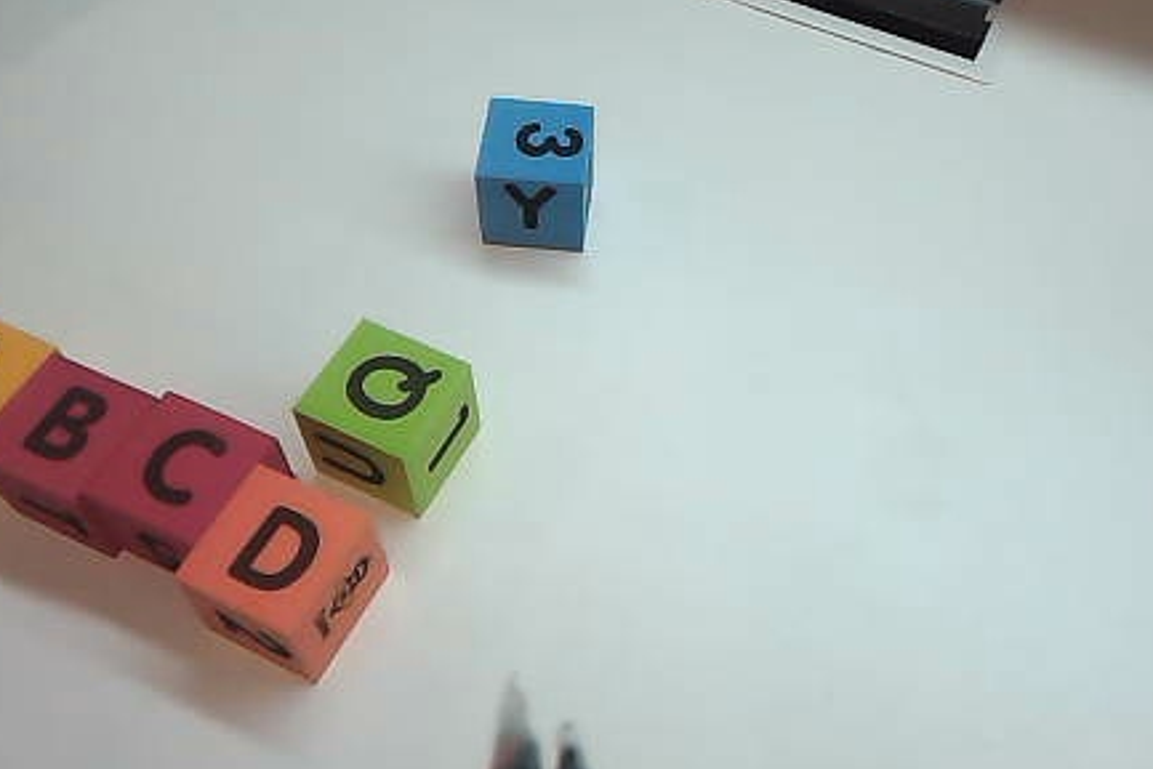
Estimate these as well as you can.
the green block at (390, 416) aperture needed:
7 cm
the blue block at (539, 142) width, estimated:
5 cm
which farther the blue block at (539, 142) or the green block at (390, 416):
the blue block
